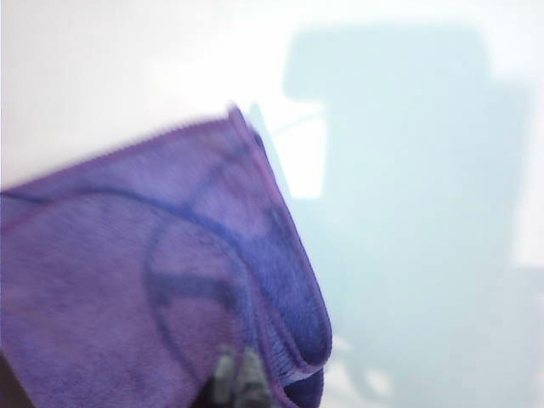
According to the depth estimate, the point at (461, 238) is 182 millimetres from the camera.
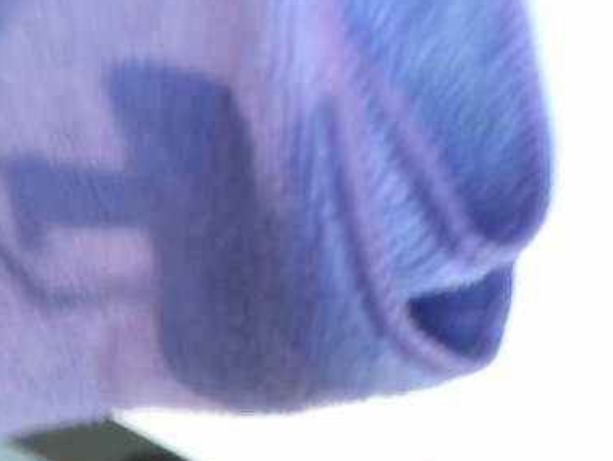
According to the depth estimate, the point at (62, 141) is 125 millimetres from the camera.
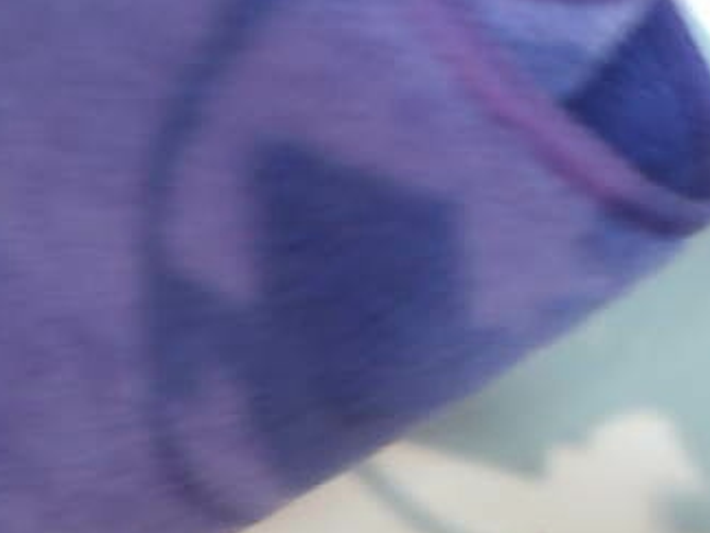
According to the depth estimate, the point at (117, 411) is 174 millimetres from the camera.
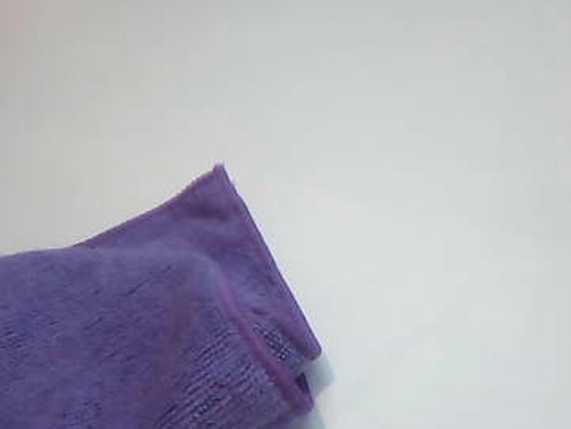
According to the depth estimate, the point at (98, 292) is 274 millimetres from the camera.
